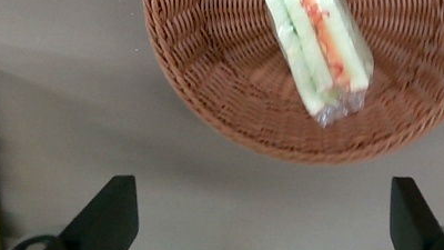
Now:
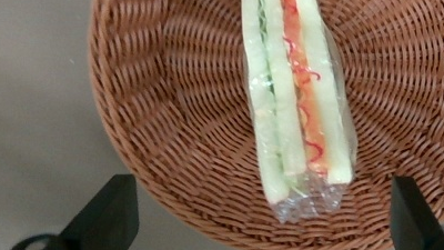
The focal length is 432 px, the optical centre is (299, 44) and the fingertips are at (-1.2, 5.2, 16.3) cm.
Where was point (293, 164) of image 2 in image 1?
[322, 82]
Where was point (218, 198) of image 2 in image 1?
[277, 129]
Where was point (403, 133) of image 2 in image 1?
[413, 45]
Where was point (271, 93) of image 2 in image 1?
[295, 35]
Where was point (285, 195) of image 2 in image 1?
[322, 106]
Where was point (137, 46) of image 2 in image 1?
[184, 25]
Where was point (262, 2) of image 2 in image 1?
out of view
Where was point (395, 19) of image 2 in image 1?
out of view
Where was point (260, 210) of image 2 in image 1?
[311, 131]
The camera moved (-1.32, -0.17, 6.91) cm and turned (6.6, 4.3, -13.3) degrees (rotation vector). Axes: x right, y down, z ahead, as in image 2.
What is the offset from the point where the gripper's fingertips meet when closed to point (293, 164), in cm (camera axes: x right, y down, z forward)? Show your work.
Same point in image 1: (322, 82)
Lens distortion: small
Corrected for the turn = (322, 82) rotated by (-6.6, -4.3, 13.3) degrees = (275, 133)
Shift in y = 133 − 164 = -31 px
Pixels from centre = 133 − 44 = 89 px
Depth = (focal length × move down − pixels from centre × move ahead) ÷ shift = (432 × (-0.17) − 89 × 6.91) ÷ (-31) = (-73.44 − 614.99) ÷ (-31) = -688.43 ÷ (-31) = 22.2 cm
Right of the camera = (x − centre x) × depth ÷ focal length = (293 − 299) × 22.2 ÷ 432 = -0.3 cm
Down from the camera = (y − centre y) × depth ÷ focal length = (164 − 44) × 22.2 ÷ 432 = 6.2 cm
Offset = (right, down, depth) − fingertips = (-0.3, 6.2, 22.2) − (-1.2, 5.2, 16.3) = (0.9, 1.0, 5.9) cm
Between the fingers? no
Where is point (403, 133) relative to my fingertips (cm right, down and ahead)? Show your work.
Same point in image 1: (413, 45)
Lens distortion: small
Corrected for the turn = (413, 45) rotated by (-6.6, -4.3, 13.3) degrees = (371, 117)
Shift in x = 371 − 403 = -32 px
Pixels from centre = 371 − 299 = 72 px
Depth = (focal length × move right − pixels from centre × move ahead) ÷ shift = (432 × (-1.32) − 72 × 6.91) ÷ (-32) = (-570.24 − 497.52) ÷ (-32) = -1067.76 ÷ (-32) = 33.4 cm
Right of the camera = (x − centre x) × depth ÷ focal length = (403 − 299) × 33.4 ÷ 432 = 8.0 cm
Down from the camera = (y − centre y) × depth ÷ focal length = (133 − 44) × 33.4 ÷ 432 = 6.9 cm
Offset = (right, down, depth) − fingertips = (8.0, 6.9, 33.4) − (-1.2, 5.2, 16.3) = (9.2, 1.7, 17.1) cm
Between the fingers? no
